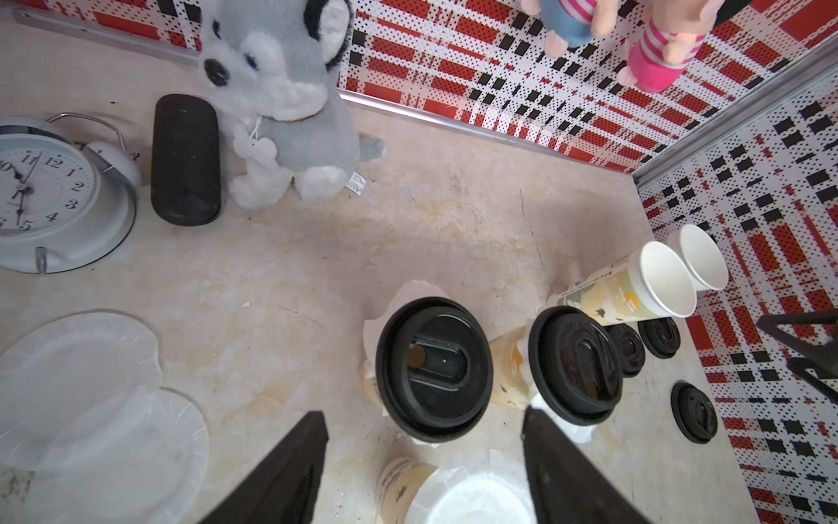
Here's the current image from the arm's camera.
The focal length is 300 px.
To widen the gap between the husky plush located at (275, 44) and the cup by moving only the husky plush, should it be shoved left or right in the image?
Left.
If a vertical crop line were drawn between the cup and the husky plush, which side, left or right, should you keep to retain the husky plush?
Left.
